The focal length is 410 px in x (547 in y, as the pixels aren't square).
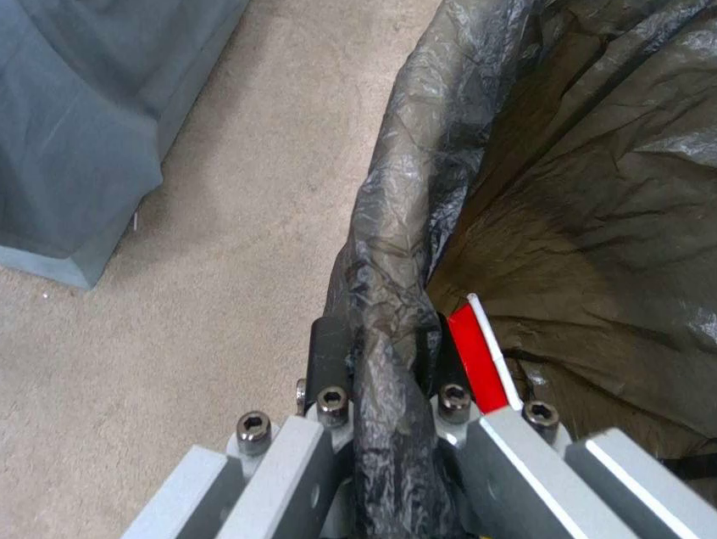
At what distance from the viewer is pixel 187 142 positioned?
664 millimetres

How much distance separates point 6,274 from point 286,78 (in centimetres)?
48.5

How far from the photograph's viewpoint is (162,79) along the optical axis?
503 mm

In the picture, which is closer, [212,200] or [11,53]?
[11,53]

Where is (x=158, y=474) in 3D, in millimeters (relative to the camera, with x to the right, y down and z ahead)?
(-225, 172, 453)

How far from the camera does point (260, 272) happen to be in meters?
0.571

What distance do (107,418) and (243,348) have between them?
16.9 cm

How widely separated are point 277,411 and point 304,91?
1.421 ft

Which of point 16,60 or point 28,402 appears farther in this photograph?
point 28,402

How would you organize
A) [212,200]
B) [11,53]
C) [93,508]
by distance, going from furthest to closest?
1. [212,200]
2. [93,508]
3. [11,53]

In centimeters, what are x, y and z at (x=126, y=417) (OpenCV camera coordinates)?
(-27.6, 13.2, 47.7)

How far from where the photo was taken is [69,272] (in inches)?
20.27

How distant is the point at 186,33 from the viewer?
537 mm

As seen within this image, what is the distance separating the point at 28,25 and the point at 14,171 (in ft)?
0.314

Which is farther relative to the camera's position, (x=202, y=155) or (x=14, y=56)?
(x=202, y=155)

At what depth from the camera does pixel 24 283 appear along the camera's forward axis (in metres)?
0.542

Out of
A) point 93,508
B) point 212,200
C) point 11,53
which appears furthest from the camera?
point 212,200

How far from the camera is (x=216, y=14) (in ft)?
1.944

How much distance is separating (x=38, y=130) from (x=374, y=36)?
23.70 inches

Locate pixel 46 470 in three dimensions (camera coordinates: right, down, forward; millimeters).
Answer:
(-352, 170, 446)

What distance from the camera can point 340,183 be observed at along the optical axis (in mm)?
645

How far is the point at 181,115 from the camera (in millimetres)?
654

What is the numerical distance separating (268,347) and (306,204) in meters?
0.183
